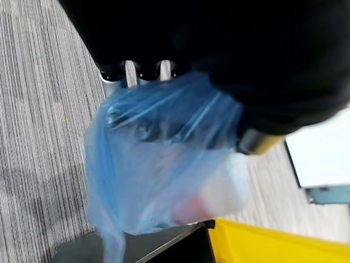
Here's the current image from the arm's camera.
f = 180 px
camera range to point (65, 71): 639 mm
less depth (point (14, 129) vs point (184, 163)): point (184, 163)
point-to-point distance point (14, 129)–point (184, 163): 585 mm
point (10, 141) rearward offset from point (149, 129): 365 mm
